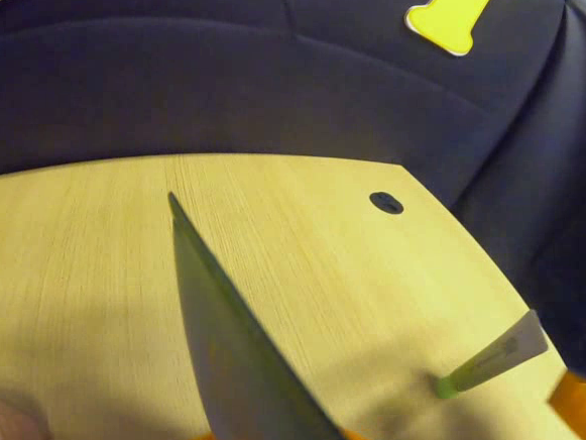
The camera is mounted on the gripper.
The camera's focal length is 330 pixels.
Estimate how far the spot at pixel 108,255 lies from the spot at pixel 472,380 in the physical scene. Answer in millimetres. 348 millimetres.
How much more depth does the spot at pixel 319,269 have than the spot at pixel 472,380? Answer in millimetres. 129 millimetres.
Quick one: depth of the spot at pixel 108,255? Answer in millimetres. 273 millimetres.
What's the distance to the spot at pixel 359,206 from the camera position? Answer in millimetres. 446 millimetres.
